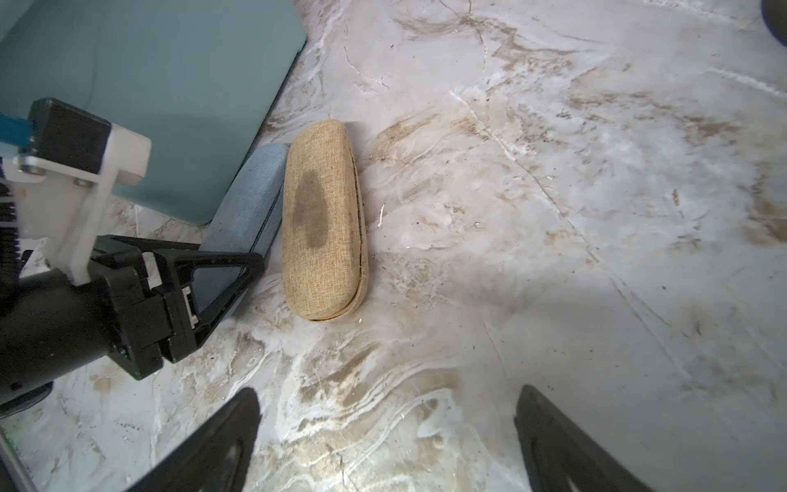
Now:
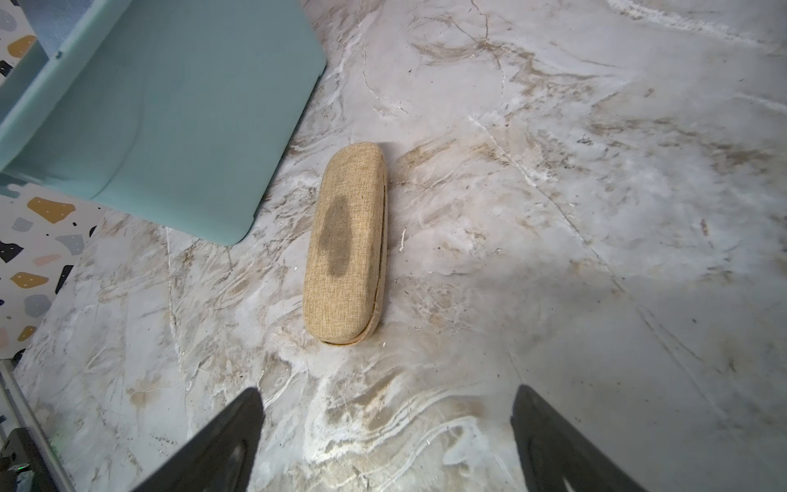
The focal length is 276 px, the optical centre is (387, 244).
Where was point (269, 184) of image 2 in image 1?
[244, 161]
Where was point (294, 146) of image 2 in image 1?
[272, 123]
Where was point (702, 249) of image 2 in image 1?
[673, 219]
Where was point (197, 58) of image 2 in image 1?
[162, 18]
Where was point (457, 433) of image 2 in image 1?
[431, 406]
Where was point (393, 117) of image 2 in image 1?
[374, 92]
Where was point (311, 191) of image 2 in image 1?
hidden
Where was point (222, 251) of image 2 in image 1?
[194, 231]
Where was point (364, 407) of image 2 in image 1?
[339, 384]
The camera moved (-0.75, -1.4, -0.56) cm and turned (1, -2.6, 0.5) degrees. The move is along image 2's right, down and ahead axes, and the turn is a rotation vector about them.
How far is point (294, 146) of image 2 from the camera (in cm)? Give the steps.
Match in image 1: (272, 123)
Lens distortion: small, but non-square pixels can throw off triangulation
Depth by eye: about 33.3 cm
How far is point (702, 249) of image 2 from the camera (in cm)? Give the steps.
Match in image 1: (673, 219)
Lens distortion: small
Without the rotation = (673, 219) rotated by (-1, 2.6, -0.5) degrees = (700, 220)
Shift in y = 220 - 249 = -29 px
Pixels from centre = 220 - 244 = -24 px
Depth = (focal length * move down - pixels from centre * move ahead) / shift = (276 * (-1.4) - (-24) * (-0.56)) / (-29) = (-386.4 - 13.44) / (-29) = -399.84 / (-29) = 13.8 cm
